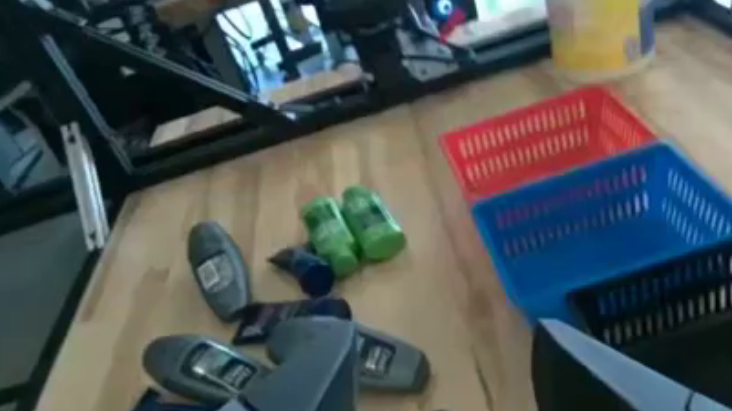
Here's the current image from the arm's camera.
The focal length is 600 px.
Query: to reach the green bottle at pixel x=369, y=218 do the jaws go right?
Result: no
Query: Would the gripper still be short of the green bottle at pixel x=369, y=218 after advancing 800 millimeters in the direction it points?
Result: no
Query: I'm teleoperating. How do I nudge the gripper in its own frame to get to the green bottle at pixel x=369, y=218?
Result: 40 millimeters to the left, 98 millimeters down and 408 millimeters forward
